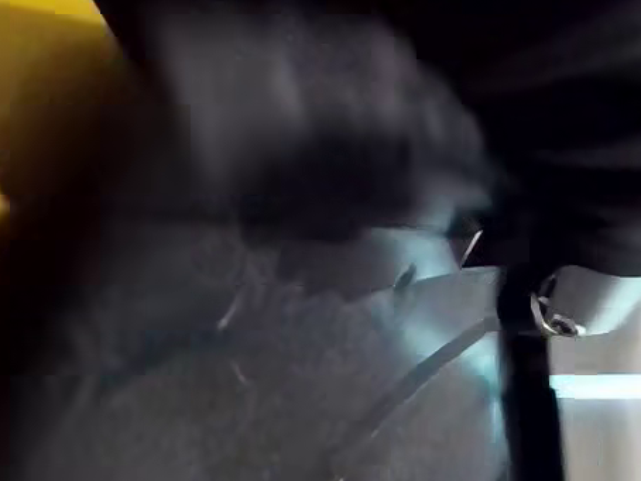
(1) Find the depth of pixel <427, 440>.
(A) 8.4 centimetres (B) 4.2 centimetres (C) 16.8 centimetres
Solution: (A)
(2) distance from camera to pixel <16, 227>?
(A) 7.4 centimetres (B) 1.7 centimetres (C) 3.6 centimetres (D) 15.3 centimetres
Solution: (A)
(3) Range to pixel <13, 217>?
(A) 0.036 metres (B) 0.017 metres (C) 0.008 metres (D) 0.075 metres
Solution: (D)
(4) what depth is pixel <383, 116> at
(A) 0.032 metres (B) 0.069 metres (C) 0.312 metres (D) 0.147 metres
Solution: (B)
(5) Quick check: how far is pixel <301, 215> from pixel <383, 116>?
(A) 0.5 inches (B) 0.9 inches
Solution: (B)
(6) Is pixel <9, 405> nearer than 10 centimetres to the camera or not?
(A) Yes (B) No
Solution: (A)
